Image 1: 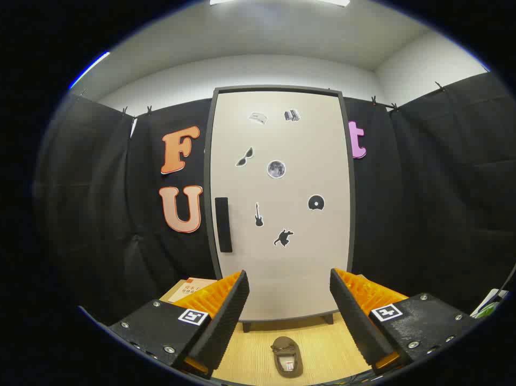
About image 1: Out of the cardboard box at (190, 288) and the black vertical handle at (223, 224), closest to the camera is the black vertical handle.
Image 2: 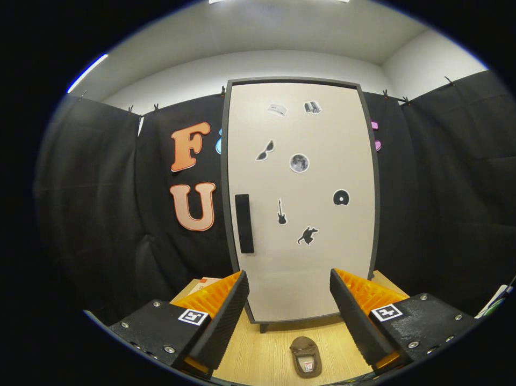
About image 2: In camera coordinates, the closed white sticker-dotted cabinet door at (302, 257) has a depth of 0.370 m.
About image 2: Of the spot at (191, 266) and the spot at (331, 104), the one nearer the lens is the spot at (331, 104).
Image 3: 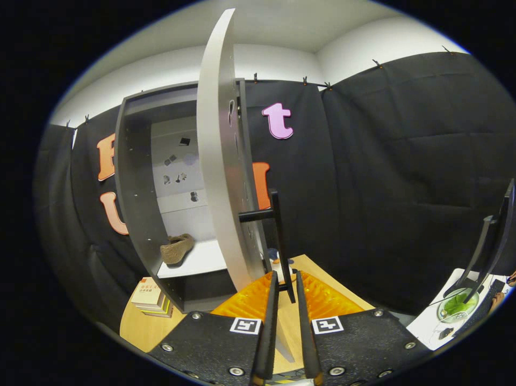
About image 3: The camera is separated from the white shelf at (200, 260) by 0.520 m.
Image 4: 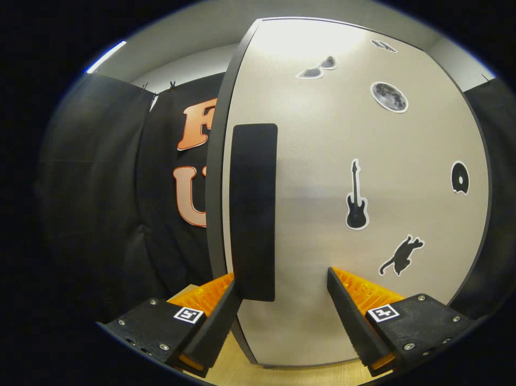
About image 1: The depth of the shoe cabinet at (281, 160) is 0.402 m.
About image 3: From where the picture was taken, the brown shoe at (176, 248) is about 0.492 m away.
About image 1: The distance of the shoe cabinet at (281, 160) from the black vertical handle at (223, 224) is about 0.214 m.
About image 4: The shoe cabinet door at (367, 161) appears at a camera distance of 0.140 m.
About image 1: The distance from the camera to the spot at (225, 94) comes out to 0.398 m.
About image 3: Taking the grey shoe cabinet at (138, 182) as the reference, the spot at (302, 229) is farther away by 0.534 m.
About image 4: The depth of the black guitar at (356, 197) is 0.141 m.
